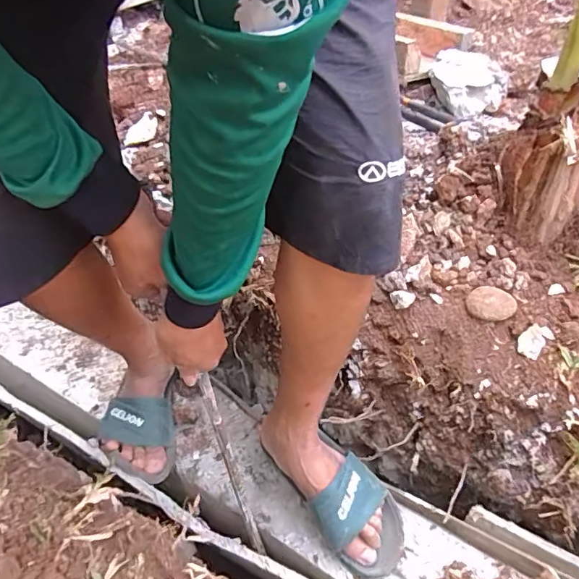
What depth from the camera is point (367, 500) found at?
662mm

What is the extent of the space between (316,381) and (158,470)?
12.41 inches

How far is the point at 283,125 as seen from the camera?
1.042ft

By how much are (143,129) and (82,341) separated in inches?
16.42

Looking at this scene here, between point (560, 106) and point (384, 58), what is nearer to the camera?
point (384, 58)

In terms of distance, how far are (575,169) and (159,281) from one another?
1.730ft

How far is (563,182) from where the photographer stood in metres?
0.625

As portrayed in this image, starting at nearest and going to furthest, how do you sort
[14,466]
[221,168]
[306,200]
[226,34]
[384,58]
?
[226,34] → [221,168] → [384,58] → [306,200] → [14,466]

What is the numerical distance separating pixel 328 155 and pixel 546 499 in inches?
20.61

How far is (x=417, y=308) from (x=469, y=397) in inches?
5.31

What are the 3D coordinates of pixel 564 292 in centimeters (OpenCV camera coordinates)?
(37.1, 0.3, 63.8)

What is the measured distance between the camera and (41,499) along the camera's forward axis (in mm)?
520

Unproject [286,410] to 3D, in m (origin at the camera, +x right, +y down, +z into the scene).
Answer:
(-0.001, 0.156, 0.641)

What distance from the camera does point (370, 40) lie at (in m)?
0.380

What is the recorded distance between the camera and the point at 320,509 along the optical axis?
0.656 meters

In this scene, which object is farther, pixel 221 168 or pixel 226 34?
pixel 221 168

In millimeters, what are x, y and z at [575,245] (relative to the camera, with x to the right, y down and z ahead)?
(397, -61, 655)

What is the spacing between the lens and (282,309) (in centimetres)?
54.7

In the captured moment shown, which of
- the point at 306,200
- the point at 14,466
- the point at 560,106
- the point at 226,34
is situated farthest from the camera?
the point at 560,106

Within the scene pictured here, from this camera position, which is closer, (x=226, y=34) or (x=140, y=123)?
(x=226, y=34)

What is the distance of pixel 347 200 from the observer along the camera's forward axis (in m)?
0.408

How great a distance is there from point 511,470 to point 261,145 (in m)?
0.540

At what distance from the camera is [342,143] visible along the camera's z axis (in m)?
0.388
